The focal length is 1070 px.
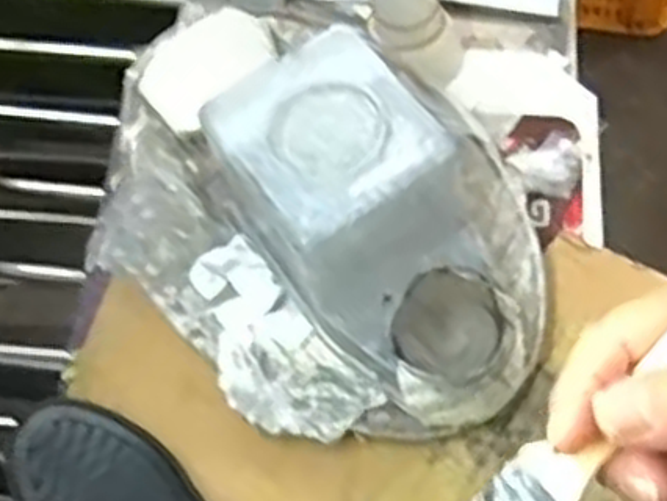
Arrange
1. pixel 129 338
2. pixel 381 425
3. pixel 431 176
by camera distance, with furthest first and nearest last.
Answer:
1. pixel 129 338
2. pixel 381 425
3. pixel 431 176

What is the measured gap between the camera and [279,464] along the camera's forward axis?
61.1 cm

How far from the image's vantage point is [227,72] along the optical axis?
0.710 metres

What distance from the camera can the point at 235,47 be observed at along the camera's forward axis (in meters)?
0.709

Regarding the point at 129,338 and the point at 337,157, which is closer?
the point at 337,157

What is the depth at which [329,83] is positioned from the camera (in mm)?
572

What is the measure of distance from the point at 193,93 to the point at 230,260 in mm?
126

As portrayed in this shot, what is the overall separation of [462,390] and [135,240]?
0.225m

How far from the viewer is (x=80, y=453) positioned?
0.623m

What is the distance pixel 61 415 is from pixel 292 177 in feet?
0.688

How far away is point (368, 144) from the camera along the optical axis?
550 millimetres

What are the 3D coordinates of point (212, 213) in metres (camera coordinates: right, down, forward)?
(-0.076, -0.023, 0.687)

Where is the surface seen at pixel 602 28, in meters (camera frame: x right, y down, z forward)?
(0.428, -0.354, 1.670)

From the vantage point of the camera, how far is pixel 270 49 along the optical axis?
2.338 feet

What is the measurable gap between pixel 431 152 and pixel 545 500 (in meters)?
0.265

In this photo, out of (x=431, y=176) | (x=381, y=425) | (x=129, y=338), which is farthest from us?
(x=129, y=338)

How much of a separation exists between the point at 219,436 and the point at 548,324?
0.200 metres

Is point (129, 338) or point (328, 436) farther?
point (129, 338)

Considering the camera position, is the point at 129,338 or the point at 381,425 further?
the point at 129,338

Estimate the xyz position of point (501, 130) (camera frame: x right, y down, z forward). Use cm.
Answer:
(11.4, -8.1, 71.4)

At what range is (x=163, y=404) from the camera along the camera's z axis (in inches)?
25.21

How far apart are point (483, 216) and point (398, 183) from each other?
0.125 meters

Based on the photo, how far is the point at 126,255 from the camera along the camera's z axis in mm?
655
